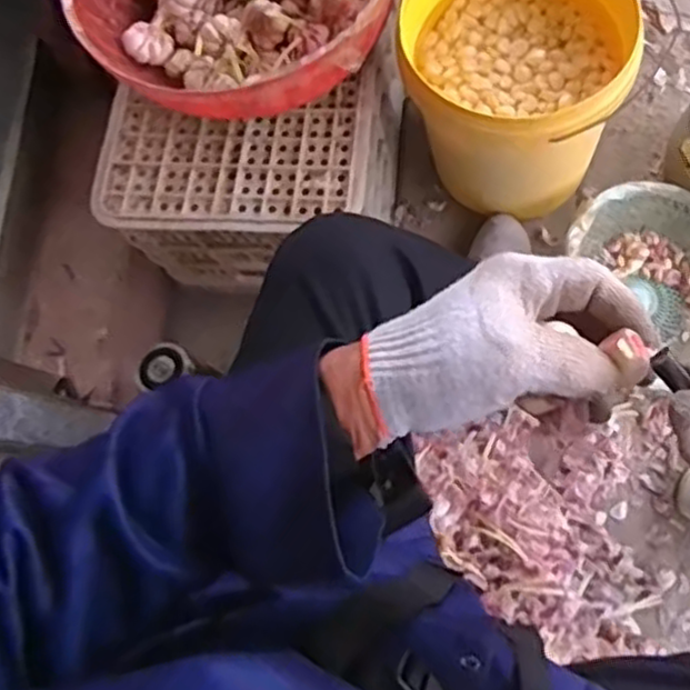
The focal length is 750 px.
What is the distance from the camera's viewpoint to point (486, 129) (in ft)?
3.113

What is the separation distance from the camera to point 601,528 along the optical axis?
3.884 feet

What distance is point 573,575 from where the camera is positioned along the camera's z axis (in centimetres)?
116.6

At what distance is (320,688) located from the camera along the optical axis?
1.290 ft

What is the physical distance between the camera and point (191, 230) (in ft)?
3.602

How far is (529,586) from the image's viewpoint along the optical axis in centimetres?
115.6

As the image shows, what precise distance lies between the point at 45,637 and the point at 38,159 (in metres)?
1.143

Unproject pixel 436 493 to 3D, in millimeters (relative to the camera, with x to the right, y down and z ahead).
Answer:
(148, 213, 1184)

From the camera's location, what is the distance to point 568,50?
1.031 metres

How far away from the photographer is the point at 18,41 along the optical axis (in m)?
1.446

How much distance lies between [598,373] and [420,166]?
105.6cm

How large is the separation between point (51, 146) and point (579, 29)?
3.047ft

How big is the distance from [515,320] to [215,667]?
0.202 metres

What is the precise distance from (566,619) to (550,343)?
916mm

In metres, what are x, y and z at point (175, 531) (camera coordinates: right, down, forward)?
(-0.076, 0.085, 0.409)

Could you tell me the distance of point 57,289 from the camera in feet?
4.407

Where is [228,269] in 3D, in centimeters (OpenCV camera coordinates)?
(-18.4, -13.8, 131.1)

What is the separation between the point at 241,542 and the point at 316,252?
373 millimetres
